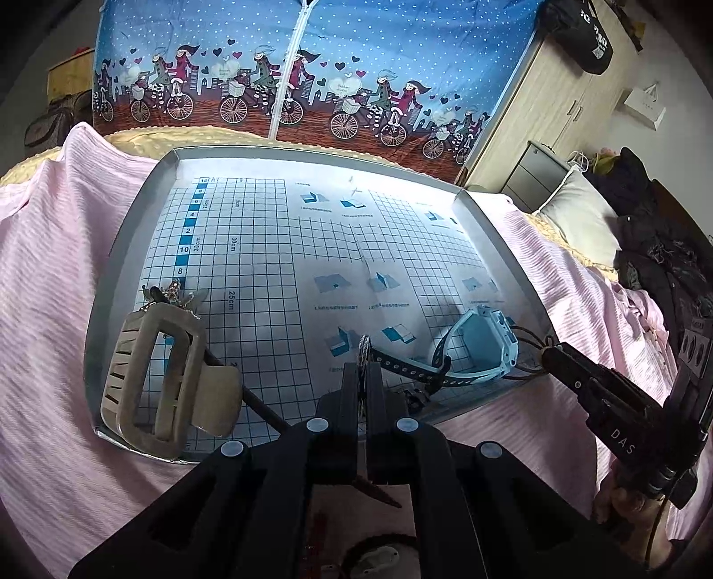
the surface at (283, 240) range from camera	204 mm
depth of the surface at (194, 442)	109 mm
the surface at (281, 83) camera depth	601 mm
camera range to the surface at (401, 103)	712 mm
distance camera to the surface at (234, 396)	105 mm
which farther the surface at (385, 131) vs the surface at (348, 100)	the surface at (385, 131)
